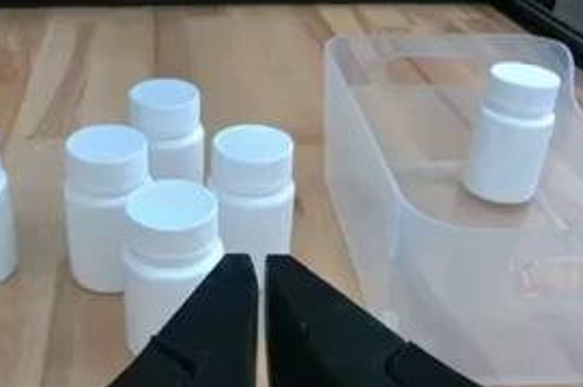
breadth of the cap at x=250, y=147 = 33mm
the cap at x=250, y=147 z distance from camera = 305mm
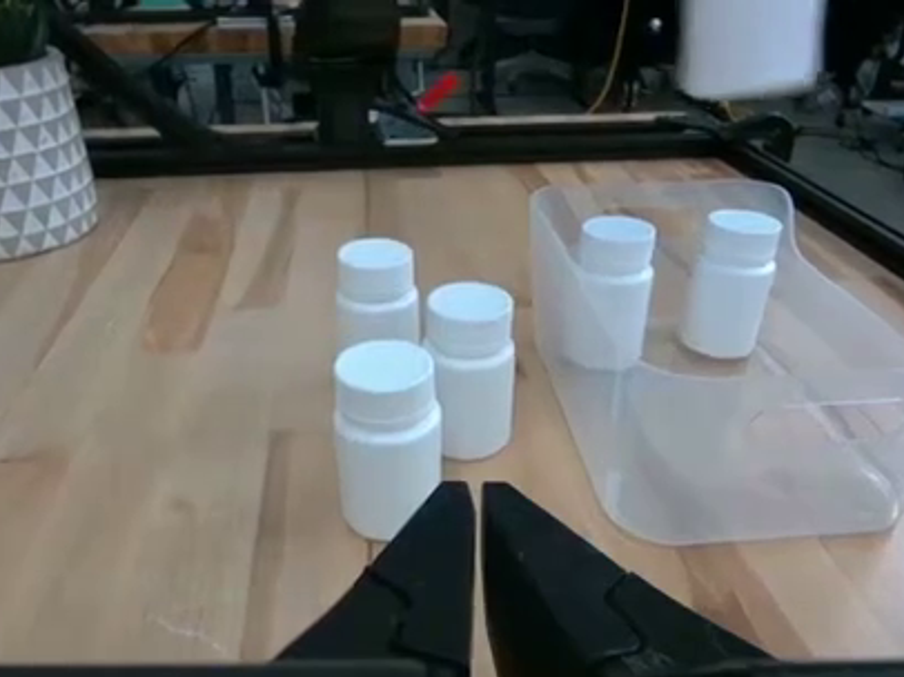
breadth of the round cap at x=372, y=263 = 34mm
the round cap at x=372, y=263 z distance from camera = 331mm
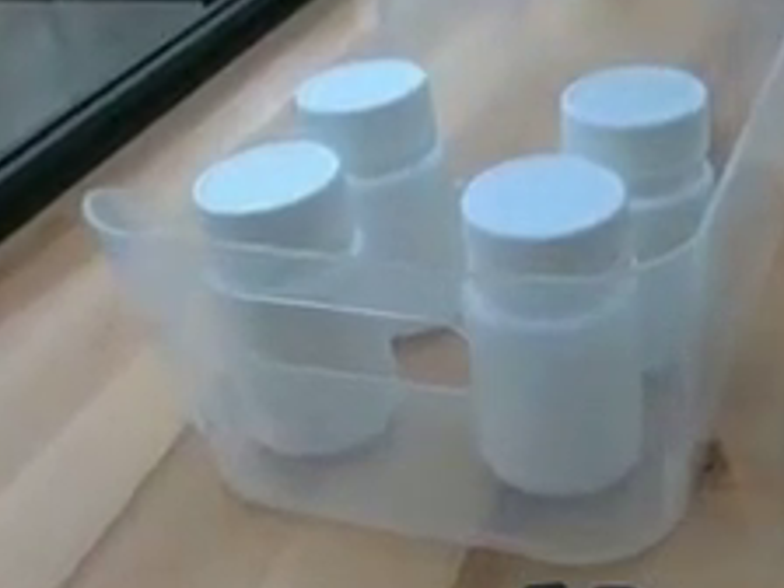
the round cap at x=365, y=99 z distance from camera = 300mm
